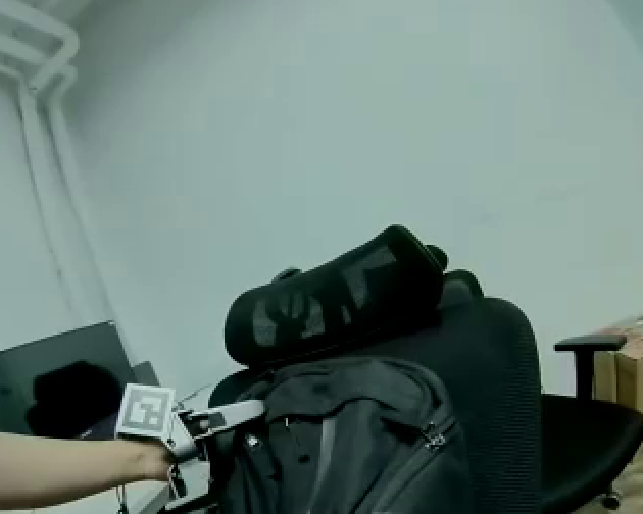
Question: Point (58, 276) and point (111, 378): which is further from the camera? Reply in plain English.
Answer: Looking at point (58, 276) and point (111, 378), the one further back is point (58, 276).

Question: closest to cam between point (527, 180) and point (119, 192)? Reply in plain English.
Answer: Of point (119, 192) and point (527, 180), the one nearer the lens is point (527, 180).

Question: How far into the scene is point (184, 233), counting from the camera? Reply in plain English.
Answer: Point (184, 233) appears at a camera distance of 1.54 m.

Question: Quick one: depth of point (205, 278)? Reply in plain English.
Answer: The distance between the lens and point (205, 278) is 1.51 m.

Question: Guess how far point (390, 221) is from the lens. Reply in plain English.
Answer: Point (390, 221) is at a depth of 1.45 m.

Question: distance from point (527, 180) to point (205, 278)? Reply in plain English.
Answer: In the real scene, point (527, 180) and point (205, 278) are separated by 1.61 m, point to point.

